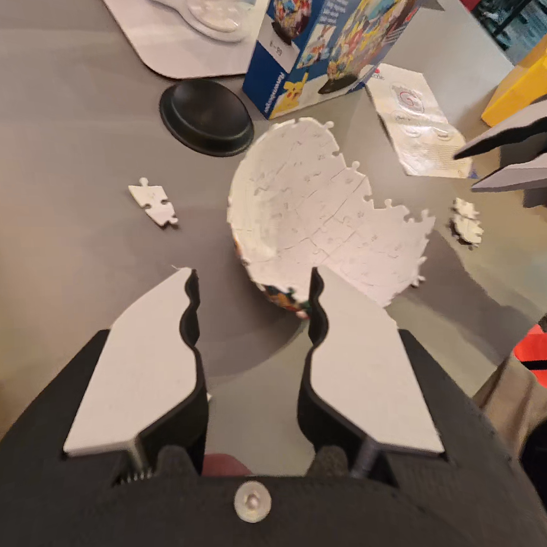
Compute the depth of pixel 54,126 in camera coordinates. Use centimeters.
roughly 22.9 cm
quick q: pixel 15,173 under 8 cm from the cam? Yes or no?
no
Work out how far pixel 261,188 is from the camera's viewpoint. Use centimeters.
roughly 20.5 cm
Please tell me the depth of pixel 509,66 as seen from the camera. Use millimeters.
roughly 729 mm
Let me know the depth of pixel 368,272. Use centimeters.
roughly 21.3 cm
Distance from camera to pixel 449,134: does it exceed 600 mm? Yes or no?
no
